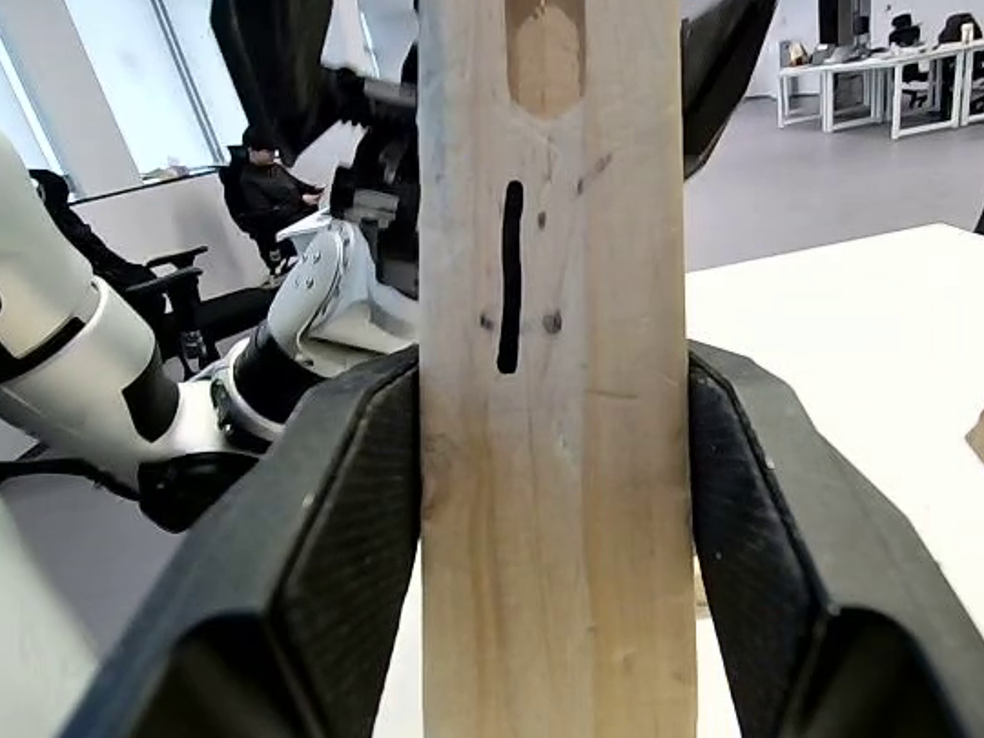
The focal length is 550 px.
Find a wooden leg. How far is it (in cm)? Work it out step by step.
Position in the image: (560, 593)
Edges: (421, 302), (681, 299)
Size in the image = sqrt((681 - 421)**2 + (302 - 299)**2) = 260 px
Actual size ~ 3.9 cm
Depth = focal length * actual size / size in the image = 550 * 3.9 / 260 = 8.2 cm
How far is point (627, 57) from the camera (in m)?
0.081
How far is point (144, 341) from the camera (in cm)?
28.7
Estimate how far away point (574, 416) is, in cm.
8.2
